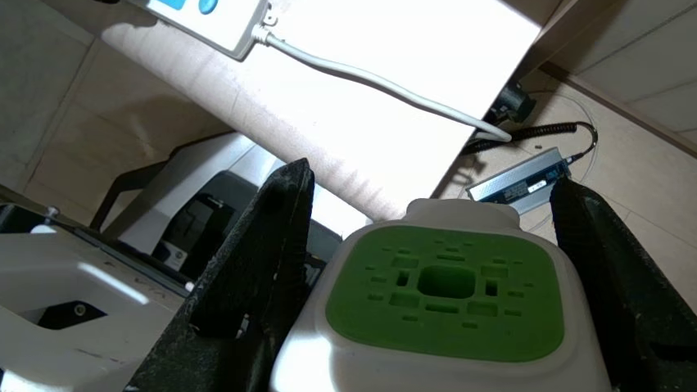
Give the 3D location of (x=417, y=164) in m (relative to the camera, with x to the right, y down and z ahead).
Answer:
(0.057, -0.026, 0.431)

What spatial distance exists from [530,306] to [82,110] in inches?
49.98

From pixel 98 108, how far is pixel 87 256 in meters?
0.84

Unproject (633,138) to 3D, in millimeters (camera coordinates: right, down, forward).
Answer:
(614, -124, 1094)

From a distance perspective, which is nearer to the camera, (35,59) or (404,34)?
(404,34)

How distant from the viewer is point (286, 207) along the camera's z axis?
0.11 metres

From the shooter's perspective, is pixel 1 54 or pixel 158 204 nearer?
pixel 158 204

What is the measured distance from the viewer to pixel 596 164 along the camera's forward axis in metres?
1.10

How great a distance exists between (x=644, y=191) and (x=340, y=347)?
1.20 metres

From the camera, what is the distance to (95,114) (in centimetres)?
117.9

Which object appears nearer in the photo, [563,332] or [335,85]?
[563,332]

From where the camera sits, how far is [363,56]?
17.01 inches

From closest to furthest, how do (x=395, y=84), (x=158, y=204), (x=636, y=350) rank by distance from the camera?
(x=636, y=350)
(x=395, y=84)
(x=158, y=204)

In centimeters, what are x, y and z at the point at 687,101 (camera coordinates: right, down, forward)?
(58.3, -16.4, 86.6)

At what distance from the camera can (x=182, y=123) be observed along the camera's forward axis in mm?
1153

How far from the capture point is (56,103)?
3.905ft

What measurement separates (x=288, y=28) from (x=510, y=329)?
397mm

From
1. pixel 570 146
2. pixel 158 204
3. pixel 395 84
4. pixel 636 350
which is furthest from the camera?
pixel 570 146

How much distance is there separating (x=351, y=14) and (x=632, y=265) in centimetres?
37.8

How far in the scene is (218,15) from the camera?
1.372ft

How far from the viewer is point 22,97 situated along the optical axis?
120.1 centimetres

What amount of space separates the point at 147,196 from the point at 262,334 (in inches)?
37.24

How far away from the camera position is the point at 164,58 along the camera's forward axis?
0.45m
